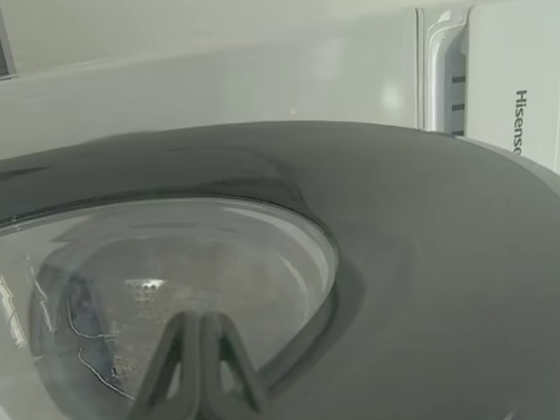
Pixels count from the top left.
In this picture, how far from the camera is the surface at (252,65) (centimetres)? ~44.6 cm
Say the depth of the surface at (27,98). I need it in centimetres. ~44.3 cm
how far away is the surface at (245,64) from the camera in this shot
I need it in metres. ~0.446 m
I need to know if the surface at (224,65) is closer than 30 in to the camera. Yes
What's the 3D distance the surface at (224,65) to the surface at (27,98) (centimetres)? ~16.9 cm
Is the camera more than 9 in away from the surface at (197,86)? Yes
